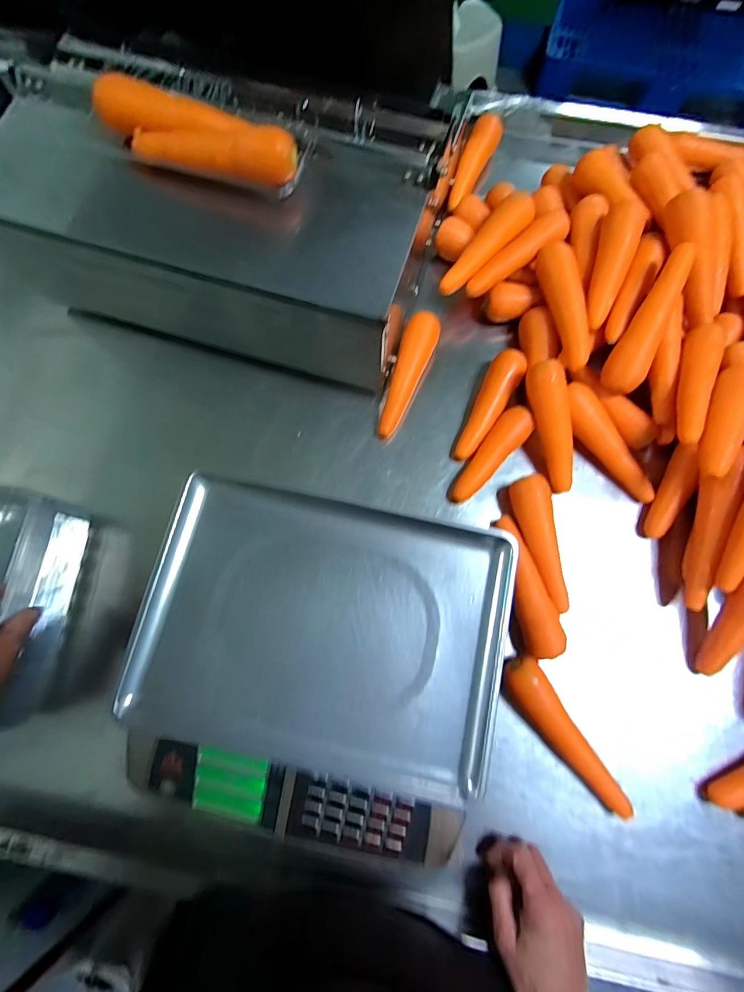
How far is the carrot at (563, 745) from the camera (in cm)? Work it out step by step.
Edges: (515, 658), (624, 820)
Real size ≈ 21.1 cm
Size in the image = √((624 - 515)² + (820 - 658)²) = 195 px
Focal length ≈ 420 px
Depth = focal length · real size / size in the image = 420 · 21.1 / 195 = 45.4 cm
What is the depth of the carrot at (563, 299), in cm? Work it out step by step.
Edges: (549, 245), (583, 368)
Real size ≈ 16.2 cm
Size in the image = √((583 - 549)² + (368 - 245)²) = 128 px
Depth = focal length · real size / size in the image = 420 · 16.2 / 128 = 53.2 cm
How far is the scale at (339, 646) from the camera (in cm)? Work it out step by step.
Edges: (130, 636), (495, 710)
Real size ≈ 38.0 cm
Size in the image = √((495 - 130)² + (710 - 636)²) = 372 px
Depth = focal length · real size / size in the image = 420 · 38.0 / 372 = 42.9 cm
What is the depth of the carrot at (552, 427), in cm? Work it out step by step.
Edges: (542, 360), (562, 493)
Real size ≈ 16.4 cm
Size in the image = √((562 - 542)² + (493 - 360)²) = 134 px
Depth = focal length · real size / size in the image = 420 · 16.4 / 134 = 51.4 cm
